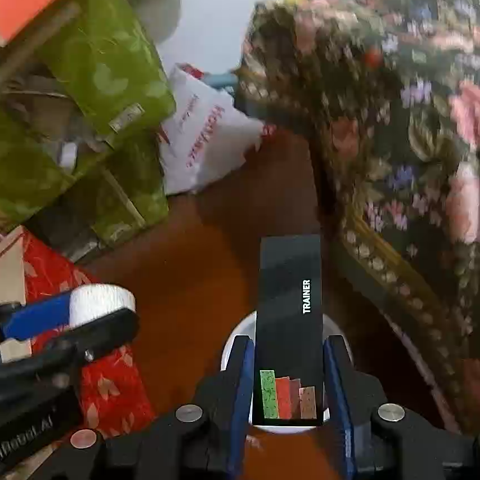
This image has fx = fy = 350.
Q: Width across the black box, please.
A: 0.024m
Q: How far into the scene is the black box, counting from the camera?
A: 0.125m
